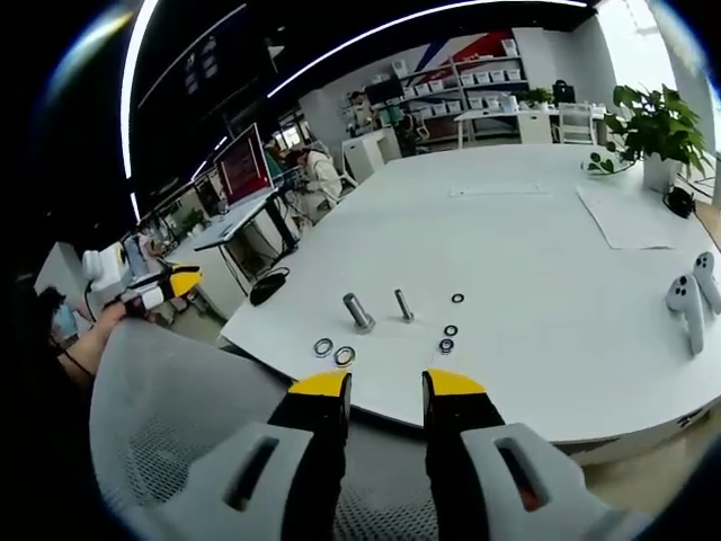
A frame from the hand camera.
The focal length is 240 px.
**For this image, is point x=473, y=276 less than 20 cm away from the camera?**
no

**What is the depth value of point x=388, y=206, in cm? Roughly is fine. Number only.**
72

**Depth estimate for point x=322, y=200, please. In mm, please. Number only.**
2437

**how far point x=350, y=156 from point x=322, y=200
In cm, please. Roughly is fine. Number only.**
162

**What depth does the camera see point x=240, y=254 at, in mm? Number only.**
2568

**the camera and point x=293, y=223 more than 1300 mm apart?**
yes

